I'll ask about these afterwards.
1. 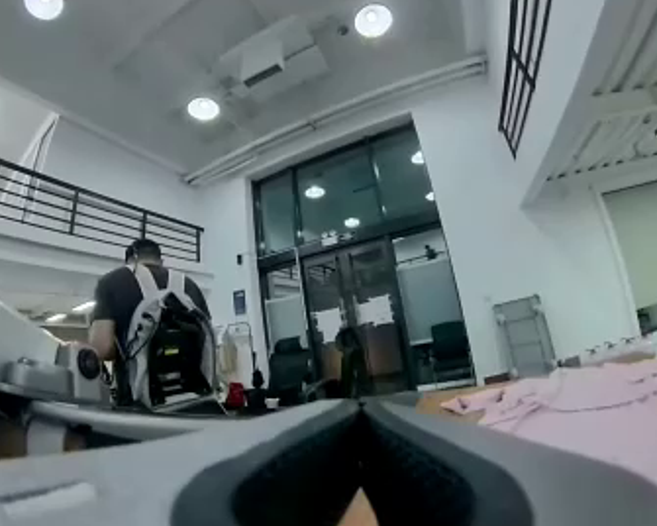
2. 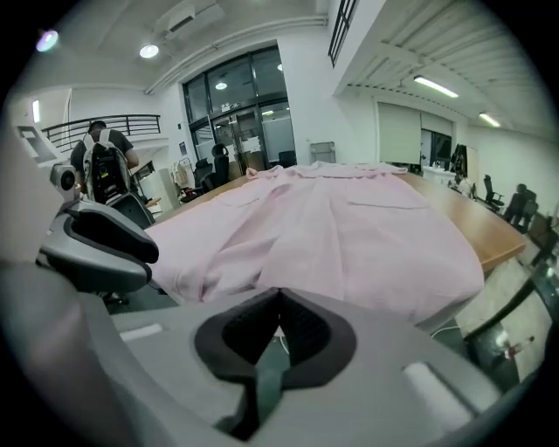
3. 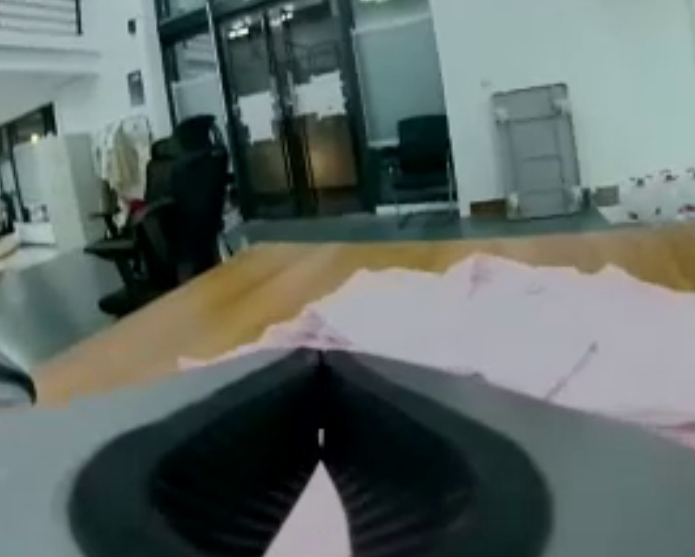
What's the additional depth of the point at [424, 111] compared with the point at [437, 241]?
With the point at [437, 241] set to zero depth, the point at [424, 111] sits at 9.5 feet.
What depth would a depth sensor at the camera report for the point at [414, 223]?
The camera depth at the point at [414, 223] is 12.5 feet.
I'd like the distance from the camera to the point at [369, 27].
From where the picture was taken, the point at [369, 27] is about 11.7 feet away.
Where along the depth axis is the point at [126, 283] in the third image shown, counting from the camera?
The point at [126, 283] in the third image shown has a depth from the camera of 5.1 feet.
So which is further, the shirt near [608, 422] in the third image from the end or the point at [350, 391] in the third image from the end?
Looking at the shirt near [608, 422] in the third image from the end and the point at [350, 391] in the third image from the end, the one further back is the point at [350, 391] in the third image from the end.
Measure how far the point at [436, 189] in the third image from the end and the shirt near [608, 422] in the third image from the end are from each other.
Going straight from the point at [436, 189] in the third image from the end to the shirt near [608, 422] in the third image from the end covers 14.2 feet.
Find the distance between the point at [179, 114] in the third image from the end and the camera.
From where the picture was taken, the point at [179, 114] in the third image from the end is about 18.9 feet away.
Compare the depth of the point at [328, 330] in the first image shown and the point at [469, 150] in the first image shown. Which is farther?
Measured from the camera, the farther of the point at [328, 330] in the first image shown and the point at [469, 150] in the first image shown is the point at [328, 330] in the first image shown.
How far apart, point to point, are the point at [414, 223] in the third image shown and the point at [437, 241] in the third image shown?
The segment joining the point at [414, 223] in the third image shown and the point at [437, 241] in the third image shown has a length of 10.0 feet.
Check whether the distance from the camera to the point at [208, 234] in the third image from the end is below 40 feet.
yes
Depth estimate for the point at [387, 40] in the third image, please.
Seen from the camera, the point at [387, 40] in the third image lies at a depth of 11.7 feet.
